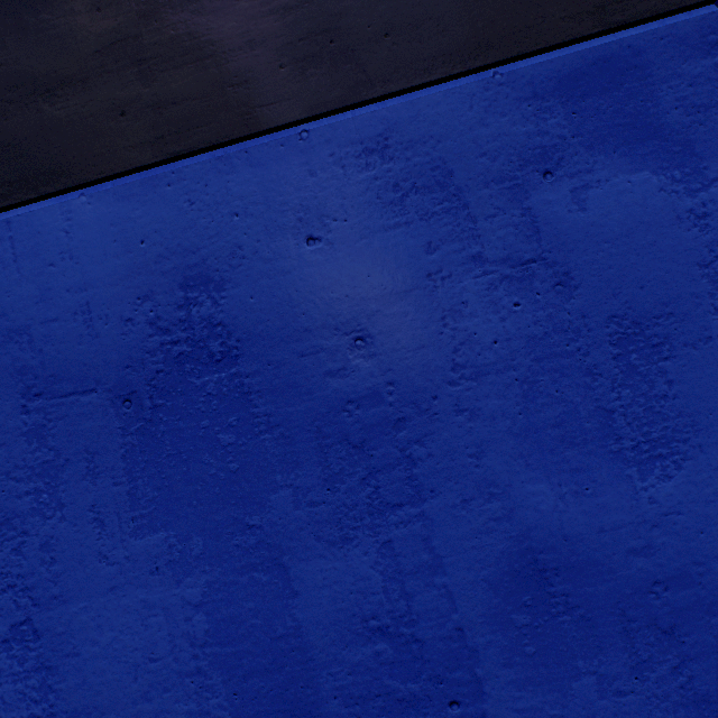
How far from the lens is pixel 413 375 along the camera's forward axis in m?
1.51

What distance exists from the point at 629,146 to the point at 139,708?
123 inches

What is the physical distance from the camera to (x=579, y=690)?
1419mm

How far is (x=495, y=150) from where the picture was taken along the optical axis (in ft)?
5.04

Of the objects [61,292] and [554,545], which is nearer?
[554,545]

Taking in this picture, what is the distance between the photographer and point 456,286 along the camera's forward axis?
4.98ft

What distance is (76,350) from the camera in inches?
62.7

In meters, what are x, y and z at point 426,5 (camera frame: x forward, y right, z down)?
(1.58, 0.30, -1.56)

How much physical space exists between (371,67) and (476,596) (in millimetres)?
2287

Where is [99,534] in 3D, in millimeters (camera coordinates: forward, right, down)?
(1550, -1121, 758)

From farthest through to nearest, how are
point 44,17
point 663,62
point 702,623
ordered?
point 44,17 > point 663,62 > point 702,623

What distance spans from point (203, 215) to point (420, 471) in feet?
4.77

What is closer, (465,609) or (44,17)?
(465,609)

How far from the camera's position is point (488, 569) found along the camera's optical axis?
4.79 feet

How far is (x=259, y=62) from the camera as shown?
161cm

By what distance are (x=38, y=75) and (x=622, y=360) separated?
2889 millimetres

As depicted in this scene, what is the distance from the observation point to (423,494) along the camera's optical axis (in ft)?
4.88

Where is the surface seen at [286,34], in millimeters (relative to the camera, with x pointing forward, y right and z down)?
(1610, -325, -1457)

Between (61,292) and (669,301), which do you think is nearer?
(669,301)

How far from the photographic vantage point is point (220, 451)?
154 cm

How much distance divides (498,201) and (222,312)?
4.19 ft

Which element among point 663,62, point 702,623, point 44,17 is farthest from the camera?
point 44,17

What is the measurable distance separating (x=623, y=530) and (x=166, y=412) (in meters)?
1.95
